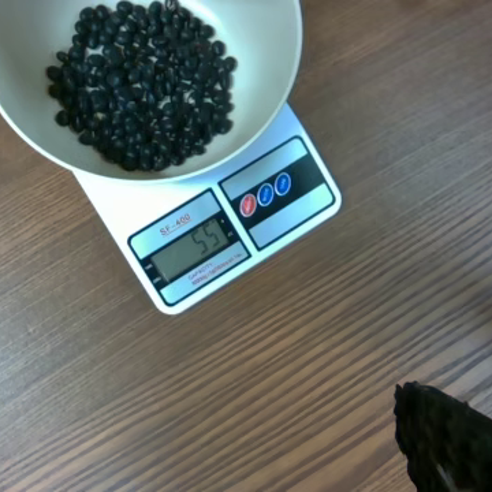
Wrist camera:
Q: What is the current distance between the fingertips and the white bowl seen at <23, 28>?
A) 40.3 centimetres B) 24.9 centimetres
A: B
Q: gripper pushed 49 centimetres where it points... still short of the white scale seen at <198, 227>?
A) No B) Yes
A: A
